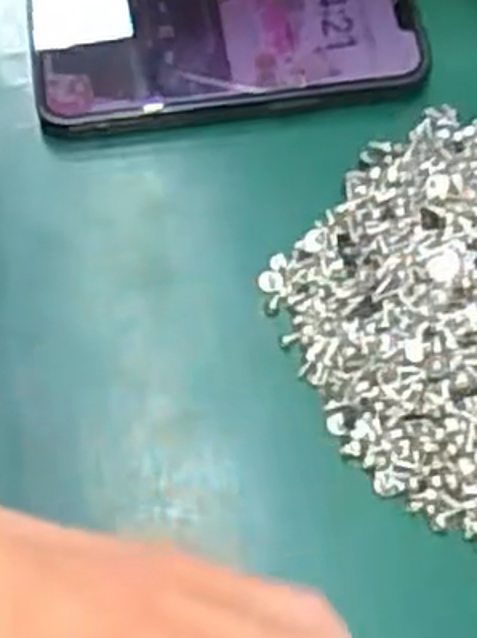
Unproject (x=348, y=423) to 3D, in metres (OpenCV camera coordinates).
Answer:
(0.036, 0.035, 0.352)

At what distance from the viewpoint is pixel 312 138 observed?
400 mm

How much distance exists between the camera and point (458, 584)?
0.336m

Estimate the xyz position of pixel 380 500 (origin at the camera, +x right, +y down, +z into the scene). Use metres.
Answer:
(0.046, 0.059, 0.344)

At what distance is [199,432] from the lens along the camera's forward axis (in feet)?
1.163

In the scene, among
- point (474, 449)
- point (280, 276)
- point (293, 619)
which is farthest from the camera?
point (280, 276)

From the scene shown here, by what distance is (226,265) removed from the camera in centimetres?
37.9

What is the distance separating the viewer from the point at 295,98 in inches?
15.74

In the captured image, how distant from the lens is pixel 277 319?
370 mm

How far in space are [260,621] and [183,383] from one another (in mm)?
136

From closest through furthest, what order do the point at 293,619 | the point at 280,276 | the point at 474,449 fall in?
the point at 293,619 → the point at 474,449 → the point at 280,276

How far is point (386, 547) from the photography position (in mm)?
341

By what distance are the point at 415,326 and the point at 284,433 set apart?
0.183ft

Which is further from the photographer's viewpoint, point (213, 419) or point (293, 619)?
point (213, 419)

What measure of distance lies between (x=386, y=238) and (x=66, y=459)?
13.3cm

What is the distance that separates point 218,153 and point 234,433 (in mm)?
108

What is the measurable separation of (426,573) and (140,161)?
17.8cm

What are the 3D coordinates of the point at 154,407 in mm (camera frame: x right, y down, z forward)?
(-28, 30, 357)

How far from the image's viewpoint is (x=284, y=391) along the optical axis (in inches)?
14.15

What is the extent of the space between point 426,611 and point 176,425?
0.101 metres

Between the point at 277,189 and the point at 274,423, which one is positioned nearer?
the point at 274,423

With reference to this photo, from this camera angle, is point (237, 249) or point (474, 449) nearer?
point (474, 449)

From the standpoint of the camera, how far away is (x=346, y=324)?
14.21 inches
